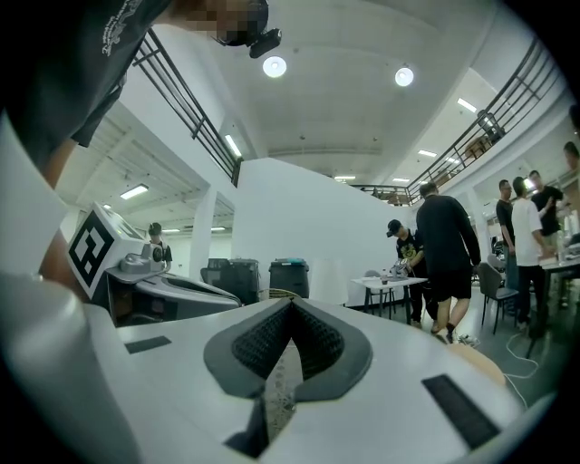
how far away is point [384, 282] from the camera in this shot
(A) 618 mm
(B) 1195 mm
(B)
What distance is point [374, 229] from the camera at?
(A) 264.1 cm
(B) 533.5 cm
(A)
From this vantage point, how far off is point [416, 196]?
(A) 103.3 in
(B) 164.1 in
(B)
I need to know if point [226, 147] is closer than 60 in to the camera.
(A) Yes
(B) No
(B)
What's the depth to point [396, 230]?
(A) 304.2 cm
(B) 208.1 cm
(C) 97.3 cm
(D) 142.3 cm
(D)
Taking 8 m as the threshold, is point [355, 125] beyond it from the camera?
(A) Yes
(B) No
(B)
